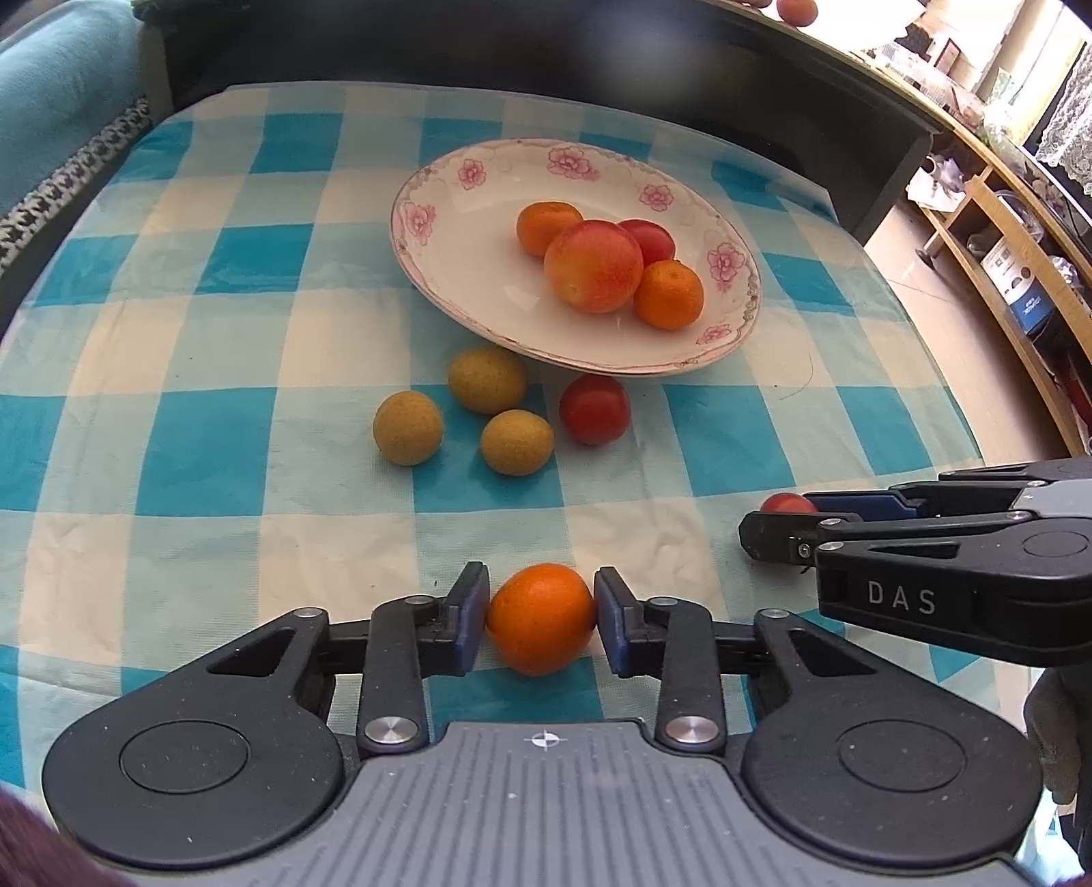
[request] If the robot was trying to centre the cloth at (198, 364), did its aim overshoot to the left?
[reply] no
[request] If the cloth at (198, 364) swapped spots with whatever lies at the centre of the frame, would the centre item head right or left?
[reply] left
